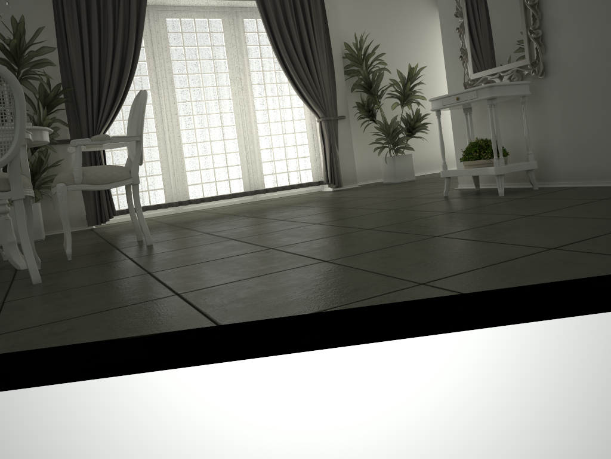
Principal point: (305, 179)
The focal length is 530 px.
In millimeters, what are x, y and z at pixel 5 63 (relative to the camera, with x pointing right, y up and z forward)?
(-2621, 1015, 4596)

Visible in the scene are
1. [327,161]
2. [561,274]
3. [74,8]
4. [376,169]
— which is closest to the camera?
[561,274]

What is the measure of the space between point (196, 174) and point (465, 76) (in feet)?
10.4

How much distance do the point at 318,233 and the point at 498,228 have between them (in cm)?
102

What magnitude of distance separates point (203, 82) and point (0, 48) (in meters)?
2.18

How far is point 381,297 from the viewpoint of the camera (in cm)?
152

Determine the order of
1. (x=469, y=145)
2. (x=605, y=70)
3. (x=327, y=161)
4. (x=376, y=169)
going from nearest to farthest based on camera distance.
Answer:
(x=605, y=70)
(x=469, y=145)
(x=327, y=161)
(x=376, y=169)

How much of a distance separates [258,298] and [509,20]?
334 cm

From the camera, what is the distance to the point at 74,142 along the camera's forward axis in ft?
10.7

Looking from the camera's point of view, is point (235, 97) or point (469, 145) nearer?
point (469, 145)

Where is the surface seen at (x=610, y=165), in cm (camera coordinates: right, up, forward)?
(205, 9, 355)

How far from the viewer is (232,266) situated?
233 centimetres

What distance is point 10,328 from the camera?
1.71 metres

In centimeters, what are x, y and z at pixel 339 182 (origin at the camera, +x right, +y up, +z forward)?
(44, -4, 681)

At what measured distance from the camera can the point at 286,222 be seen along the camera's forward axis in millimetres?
3825

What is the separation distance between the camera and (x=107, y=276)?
2.48 metres

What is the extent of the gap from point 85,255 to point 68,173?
1.78 ft

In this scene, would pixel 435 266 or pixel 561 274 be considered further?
pixel 435 266

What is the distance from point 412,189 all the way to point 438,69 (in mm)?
3533

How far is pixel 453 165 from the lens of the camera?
835cm

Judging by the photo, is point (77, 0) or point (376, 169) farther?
point (376, 169)

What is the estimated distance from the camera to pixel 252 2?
6.56 meters

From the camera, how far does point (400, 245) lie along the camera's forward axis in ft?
7.57
